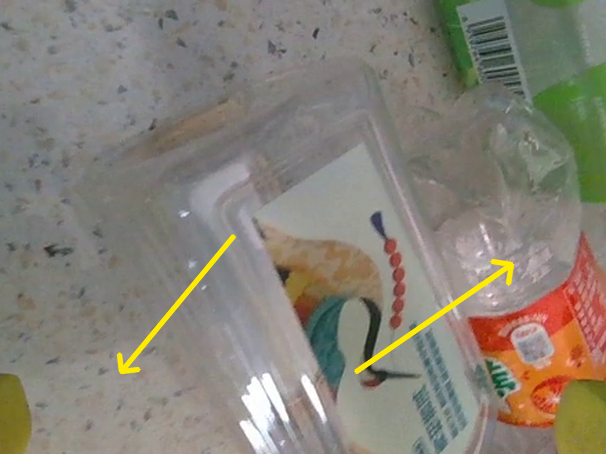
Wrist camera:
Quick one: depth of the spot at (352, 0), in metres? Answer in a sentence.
It's about 0.160 m away.
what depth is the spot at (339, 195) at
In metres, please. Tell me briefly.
Around 0.095 m.
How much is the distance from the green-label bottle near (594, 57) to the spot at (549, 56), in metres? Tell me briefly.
Best guess: 0.011 m.
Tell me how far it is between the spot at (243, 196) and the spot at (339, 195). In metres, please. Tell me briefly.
Best guess: 0.018 m.
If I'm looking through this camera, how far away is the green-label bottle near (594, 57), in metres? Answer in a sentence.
I'd estimate 0.144 m.
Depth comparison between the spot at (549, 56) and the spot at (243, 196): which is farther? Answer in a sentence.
The spot at (549, 56) sits farther back.
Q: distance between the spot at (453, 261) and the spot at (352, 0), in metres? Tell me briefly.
Around 0.083 m, point to point.
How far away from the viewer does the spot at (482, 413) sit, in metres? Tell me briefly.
Estimated at 0.126 m.
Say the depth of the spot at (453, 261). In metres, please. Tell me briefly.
Maybe 0.141 m.
